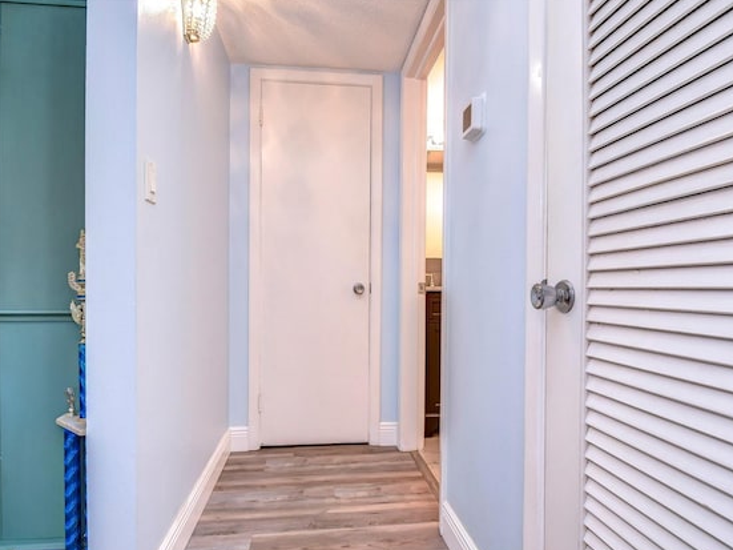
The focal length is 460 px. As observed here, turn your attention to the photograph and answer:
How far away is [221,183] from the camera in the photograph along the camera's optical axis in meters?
2.46

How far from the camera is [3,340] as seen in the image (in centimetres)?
152

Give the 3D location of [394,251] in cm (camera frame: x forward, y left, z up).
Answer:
(277, -17, 15)

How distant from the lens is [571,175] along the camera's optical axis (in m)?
0.90

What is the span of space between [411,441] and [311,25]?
7.51 ft

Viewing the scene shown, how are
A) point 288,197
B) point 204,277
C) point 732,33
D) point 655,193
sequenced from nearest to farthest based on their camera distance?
point 732,33 < point 655,193 < point 204,277 < point 288,197

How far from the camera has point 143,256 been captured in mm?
1278

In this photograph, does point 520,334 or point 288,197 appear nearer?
point 520,334

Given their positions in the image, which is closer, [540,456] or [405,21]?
[540,456]

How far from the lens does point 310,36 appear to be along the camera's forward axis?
7.77ft

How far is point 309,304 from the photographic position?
9.06 feet

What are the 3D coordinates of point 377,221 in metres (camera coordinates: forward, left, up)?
(2.77, -0.07, 0.32)

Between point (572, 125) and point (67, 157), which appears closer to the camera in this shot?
point (572, 125)

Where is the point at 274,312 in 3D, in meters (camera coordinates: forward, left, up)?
(2.74, 0.55, -0.22)

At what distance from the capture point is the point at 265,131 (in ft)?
8.94

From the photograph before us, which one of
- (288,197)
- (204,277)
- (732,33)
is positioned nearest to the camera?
(732,33)

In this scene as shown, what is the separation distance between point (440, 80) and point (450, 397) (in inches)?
88.0

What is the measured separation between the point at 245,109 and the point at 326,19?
2.58 ft

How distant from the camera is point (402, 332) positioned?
2644mm

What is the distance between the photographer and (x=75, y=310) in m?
1.42

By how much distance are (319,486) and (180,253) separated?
1291 mm

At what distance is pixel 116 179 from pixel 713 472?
1.36 metres

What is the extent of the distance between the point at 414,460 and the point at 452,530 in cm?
90
